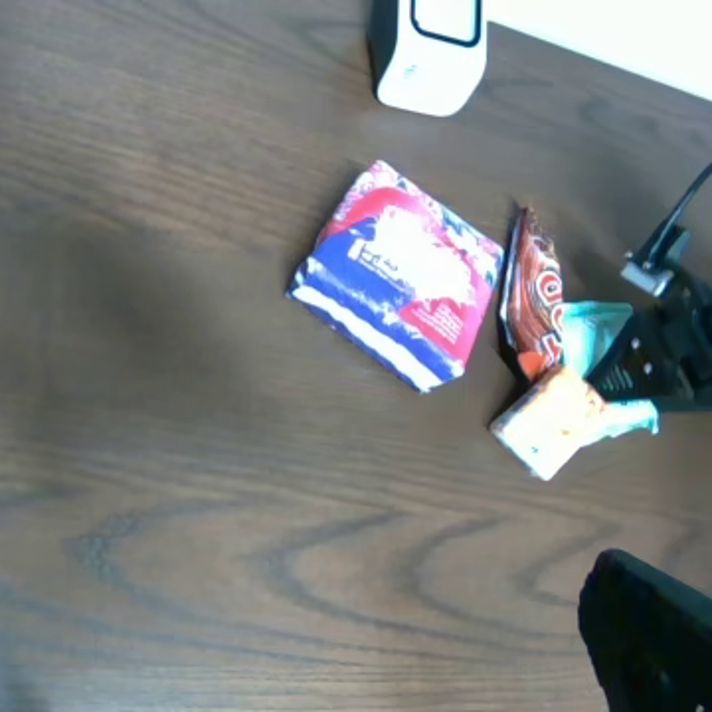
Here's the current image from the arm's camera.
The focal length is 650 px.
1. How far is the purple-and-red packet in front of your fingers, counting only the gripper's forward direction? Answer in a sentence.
Along where the gripper points, the separation between its tips and the purple-and-red packet is 36.0cm.
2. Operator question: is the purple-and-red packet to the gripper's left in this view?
No
